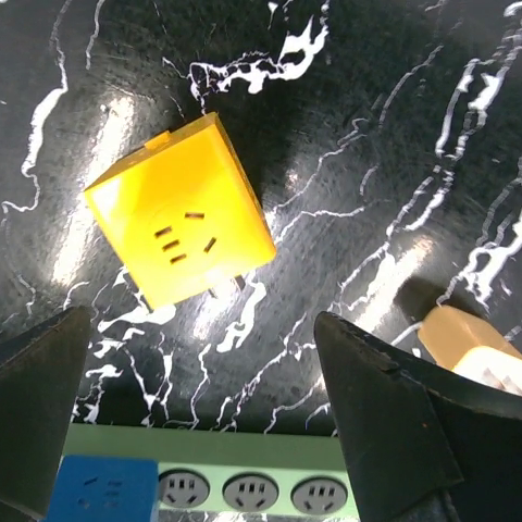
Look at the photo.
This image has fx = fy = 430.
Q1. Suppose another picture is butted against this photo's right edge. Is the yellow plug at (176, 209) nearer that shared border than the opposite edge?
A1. no

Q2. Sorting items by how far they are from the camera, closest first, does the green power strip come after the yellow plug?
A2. yes

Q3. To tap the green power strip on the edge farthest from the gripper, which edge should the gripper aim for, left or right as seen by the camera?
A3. right

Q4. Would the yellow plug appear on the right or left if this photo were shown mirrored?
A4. right

